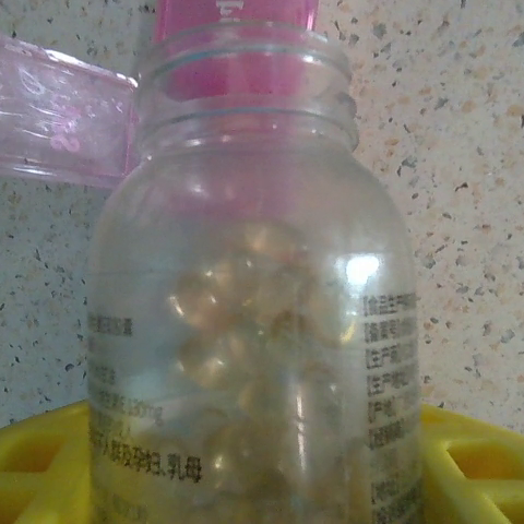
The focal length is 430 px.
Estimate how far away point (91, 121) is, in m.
0.101
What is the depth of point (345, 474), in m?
0.050
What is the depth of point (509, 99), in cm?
10.8
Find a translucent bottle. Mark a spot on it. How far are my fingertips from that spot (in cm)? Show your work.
Where the fingertips would meet: at (259, 417), depth ≈ 9.3 cm
Translucent bottle: at (254, 392), depth ≈ 4.9 cm
Forward = object depth - fingertip depth = 4.9 - 9.3 = -4.4 cm
Right of the fingertips ≈ -0.1 cm
Down from the fingertips ≈ -1.9 cm
Straight-line distance = √(forward² + right² + down²) = √((-4.4)² + (-0.1)² + (-1.9)²) = 4.8 cm
